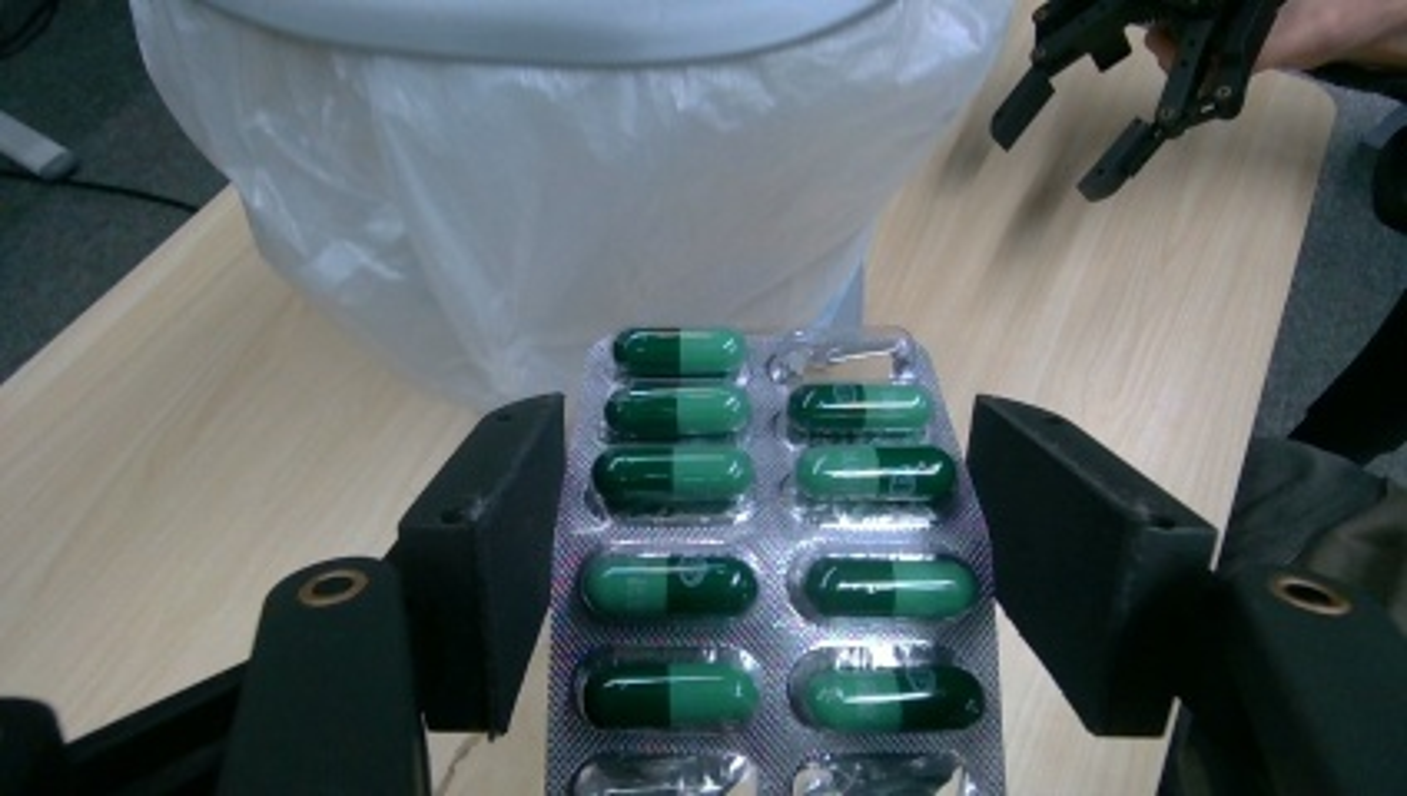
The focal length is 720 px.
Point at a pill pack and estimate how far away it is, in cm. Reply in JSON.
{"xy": [774, 548], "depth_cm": 8.1}
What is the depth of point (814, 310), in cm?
27.0
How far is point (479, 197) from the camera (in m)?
0.175
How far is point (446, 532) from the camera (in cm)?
6.7
